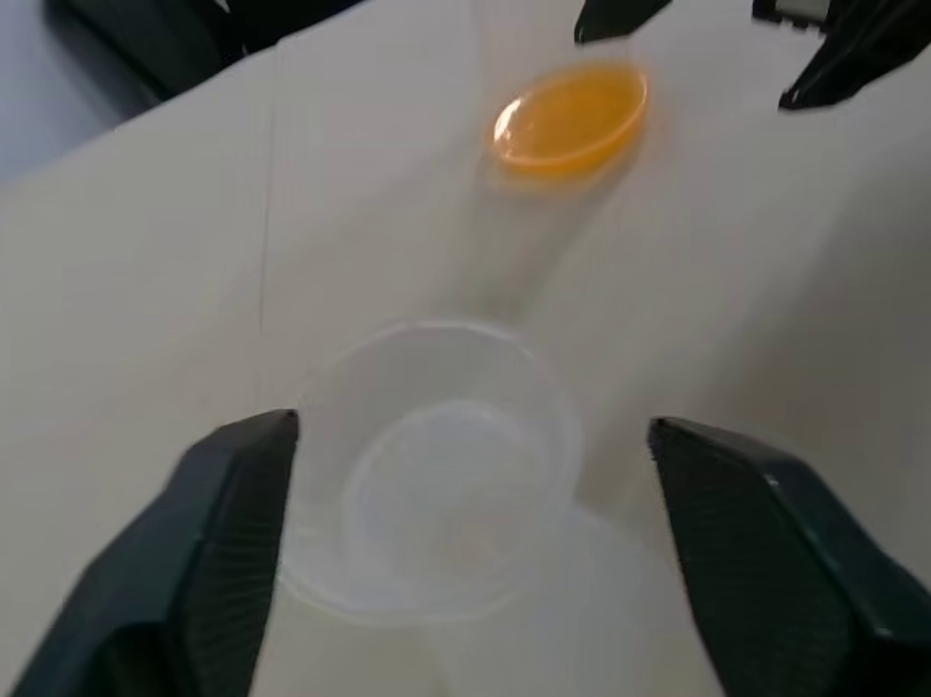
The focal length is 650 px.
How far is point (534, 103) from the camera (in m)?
0.410
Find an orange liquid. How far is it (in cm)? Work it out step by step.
Pixel: (568, 118)
Endpoints: (491, 143), (645, 104)
Apparent size = √((645 − 491)² + (143 − 104)²) = 159 px
Real size ≈ 9.2 cm
Distance from the camera = focal length × real size ÷ apparent size = 650 × 9.2 ÷ 159 = 37.6 cm
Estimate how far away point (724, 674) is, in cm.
7.8
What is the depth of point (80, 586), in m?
0.061
